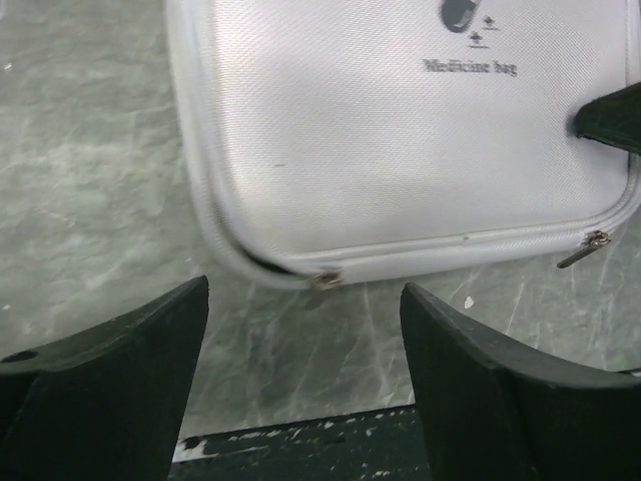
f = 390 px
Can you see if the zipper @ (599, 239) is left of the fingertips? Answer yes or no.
no
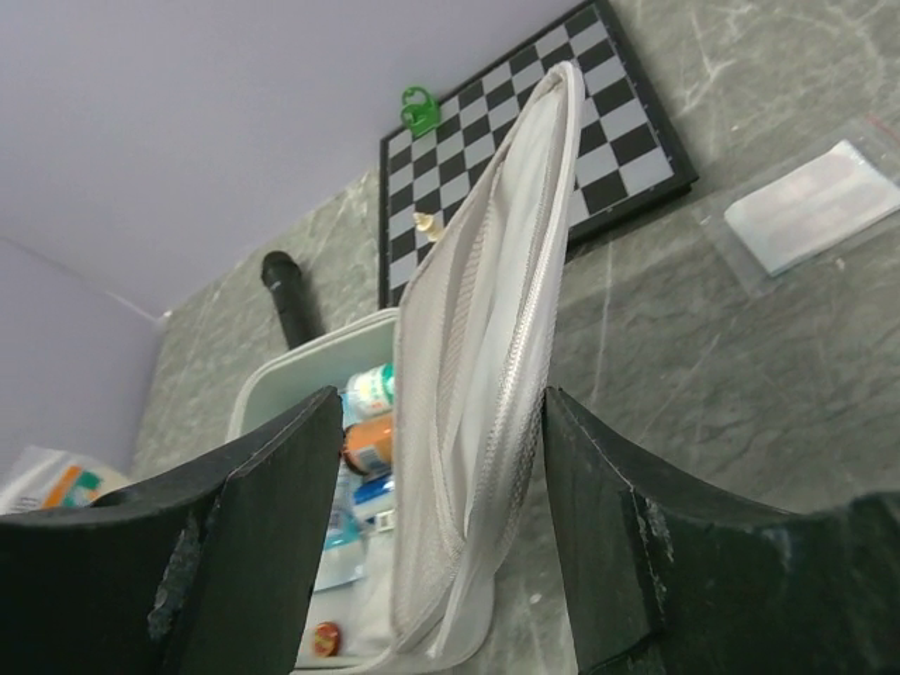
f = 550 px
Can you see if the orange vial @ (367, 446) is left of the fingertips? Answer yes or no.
yes
